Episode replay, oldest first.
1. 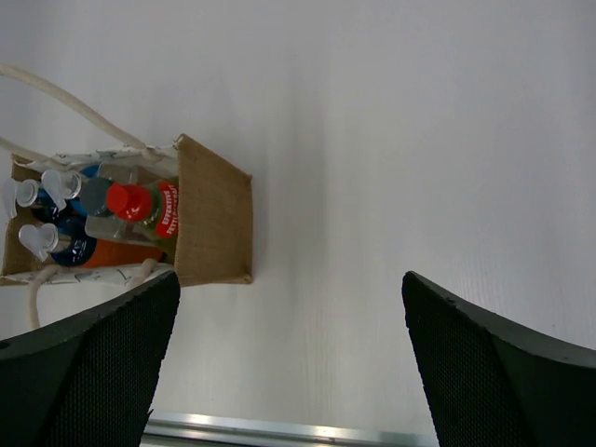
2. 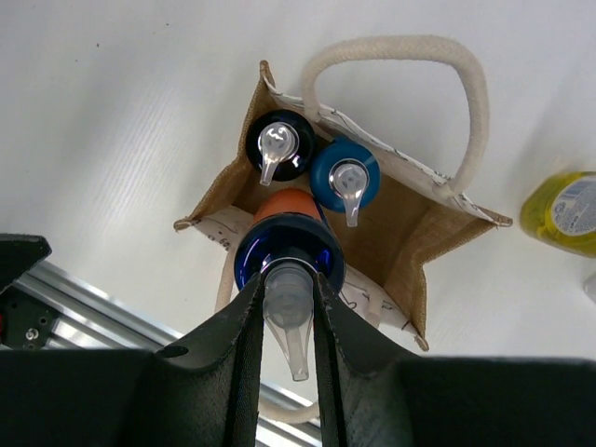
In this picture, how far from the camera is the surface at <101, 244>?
17.2 in.
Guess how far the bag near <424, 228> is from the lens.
I'd say 14.1 in.
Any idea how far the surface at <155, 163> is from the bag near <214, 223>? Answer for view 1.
Estimated: 3.4 in.
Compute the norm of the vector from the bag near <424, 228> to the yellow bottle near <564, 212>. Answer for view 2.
5.4 in
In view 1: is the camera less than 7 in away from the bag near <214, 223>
no
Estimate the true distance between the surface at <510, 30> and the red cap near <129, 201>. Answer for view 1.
Roughly 17.9 in.
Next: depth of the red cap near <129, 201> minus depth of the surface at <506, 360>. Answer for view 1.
Close to 8.2 in.
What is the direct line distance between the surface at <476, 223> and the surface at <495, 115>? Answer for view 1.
Around 5.0 in, point to point.
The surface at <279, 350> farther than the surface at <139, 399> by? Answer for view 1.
Approximately 12.9 in.
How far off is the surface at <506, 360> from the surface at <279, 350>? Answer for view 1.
About 15.2 in apart.
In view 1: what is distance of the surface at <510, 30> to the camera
That's 16.5 in.
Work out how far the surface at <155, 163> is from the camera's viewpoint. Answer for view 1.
I'd say 14.8 in.
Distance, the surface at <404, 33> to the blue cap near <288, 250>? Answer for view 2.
It's about 13.3 in.
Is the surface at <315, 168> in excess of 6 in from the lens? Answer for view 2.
yes
